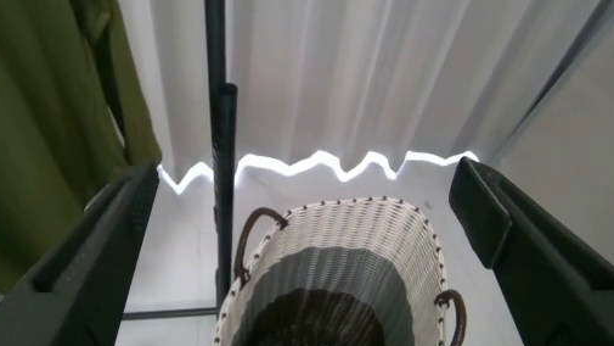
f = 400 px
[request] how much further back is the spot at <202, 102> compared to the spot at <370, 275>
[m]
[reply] 0.254
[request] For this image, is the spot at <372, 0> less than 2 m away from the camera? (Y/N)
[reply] Y
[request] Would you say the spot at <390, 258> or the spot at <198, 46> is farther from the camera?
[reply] spot at <198, 46>
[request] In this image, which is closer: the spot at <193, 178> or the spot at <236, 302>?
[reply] spot at <236, 302>
